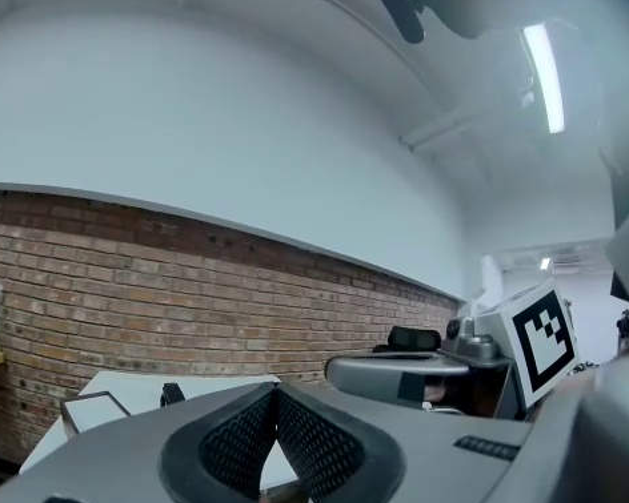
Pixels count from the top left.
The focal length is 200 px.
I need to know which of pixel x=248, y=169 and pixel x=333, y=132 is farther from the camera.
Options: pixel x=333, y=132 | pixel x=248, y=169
pixel x=333, y=132
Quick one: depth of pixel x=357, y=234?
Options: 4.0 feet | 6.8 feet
4.0 feet
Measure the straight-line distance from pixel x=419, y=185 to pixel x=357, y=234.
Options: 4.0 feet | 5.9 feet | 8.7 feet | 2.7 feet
4.0 feet
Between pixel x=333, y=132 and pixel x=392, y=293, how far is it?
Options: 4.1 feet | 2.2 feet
4.1 feet
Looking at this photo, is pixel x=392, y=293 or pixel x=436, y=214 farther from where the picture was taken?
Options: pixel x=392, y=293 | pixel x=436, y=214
pixel x=436, y=214
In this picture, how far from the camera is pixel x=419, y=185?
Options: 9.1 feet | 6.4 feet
6.4 feet
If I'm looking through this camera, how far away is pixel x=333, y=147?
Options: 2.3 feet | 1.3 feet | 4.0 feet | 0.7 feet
4.0 feet
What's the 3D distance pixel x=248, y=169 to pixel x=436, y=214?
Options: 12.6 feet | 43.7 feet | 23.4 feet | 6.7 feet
6.7 feet
